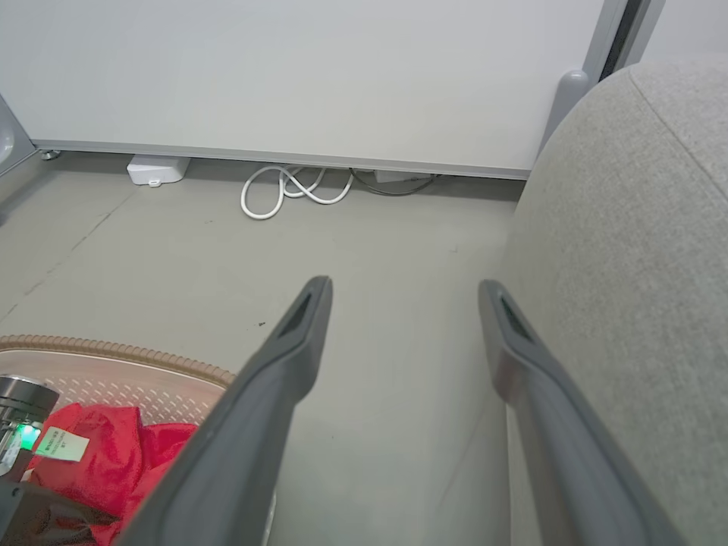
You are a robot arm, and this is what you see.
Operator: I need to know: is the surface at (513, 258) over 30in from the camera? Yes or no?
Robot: no
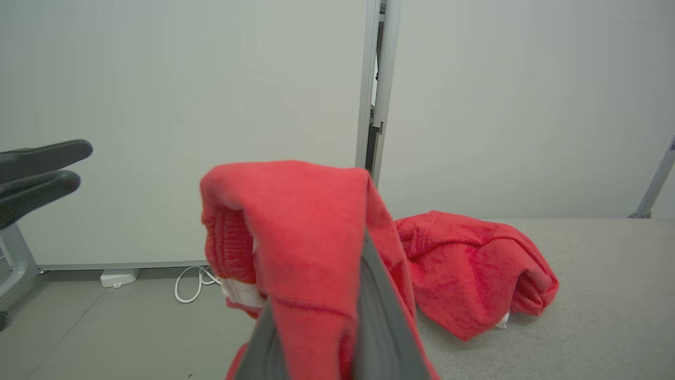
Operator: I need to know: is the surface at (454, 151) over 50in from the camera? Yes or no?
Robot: no
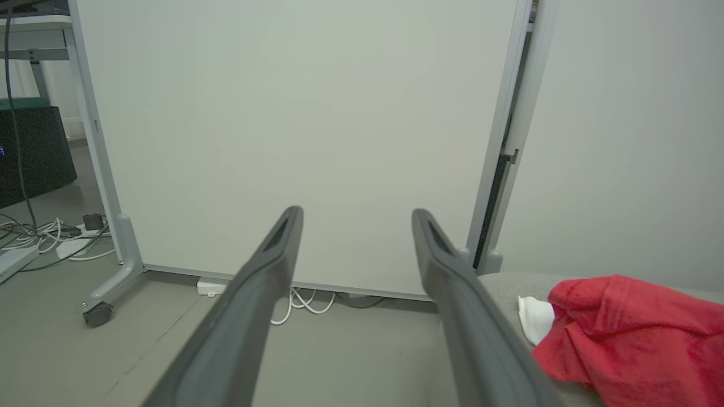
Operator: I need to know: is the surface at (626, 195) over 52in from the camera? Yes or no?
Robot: no
